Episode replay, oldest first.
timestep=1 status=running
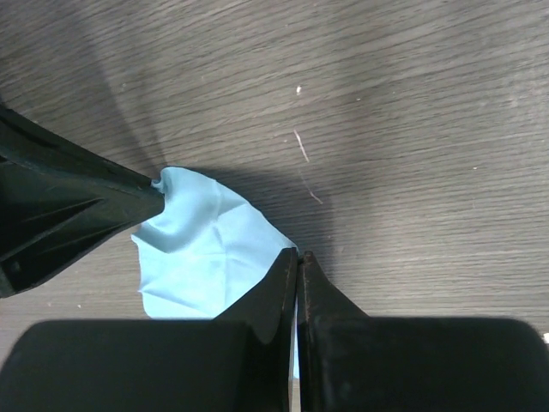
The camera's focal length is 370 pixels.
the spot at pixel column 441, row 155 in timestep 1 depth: 0.151 m
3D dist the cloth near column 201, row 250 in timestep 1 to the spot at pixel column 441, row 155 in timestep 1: 0.142 m
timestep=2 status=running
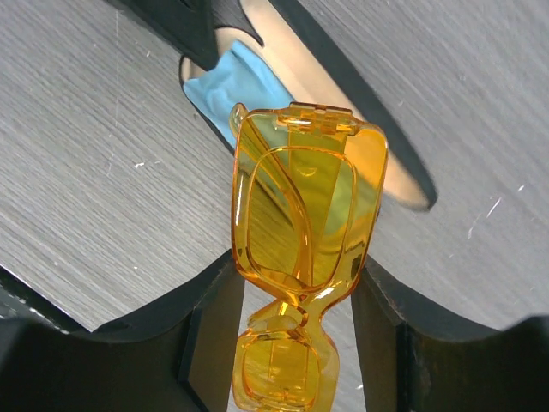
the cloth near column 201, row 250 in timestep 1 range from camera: 0.223 m
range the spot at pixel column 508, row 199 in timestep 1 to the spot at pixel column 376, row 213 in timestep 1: 0.056 m
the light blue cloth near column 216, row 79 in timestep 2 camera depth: 0.239 m
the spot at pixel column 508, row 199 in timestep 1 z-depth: 0.148 m
